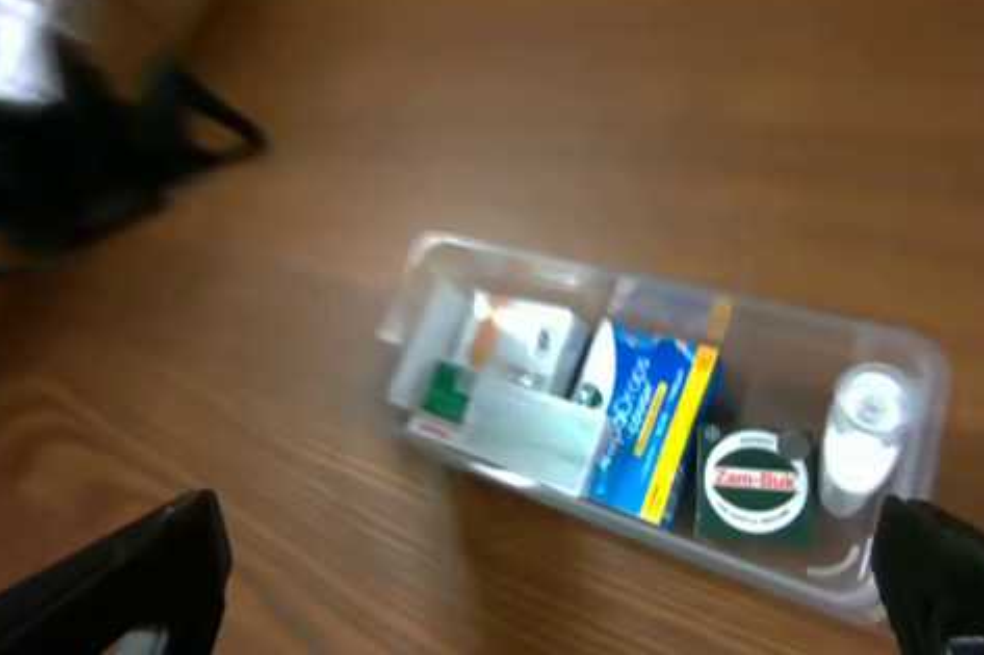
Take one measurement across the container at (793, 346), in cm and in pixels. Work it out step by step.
Real size ≈ 16.2 cm
Opposite edges: (612, 531), (700, 287)
Size in the image = √((700 − 612)² + (531 − 287)²) = 259 px
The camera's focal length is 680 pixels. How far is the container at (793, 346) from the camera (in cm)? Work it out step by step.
Distance = focal length × real size / size in the image = 680 × 16.2 / 259 = 42.5 cm
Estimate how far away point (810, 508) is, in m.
0.363
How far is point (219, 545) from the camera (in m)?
0.092
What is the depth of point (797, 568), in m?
0.378
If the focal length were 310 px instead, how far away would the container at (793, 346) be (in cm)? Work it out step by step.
Distance = focal length × real size / size in the image = 310 × 16.2 / 259 = 19.4 cm
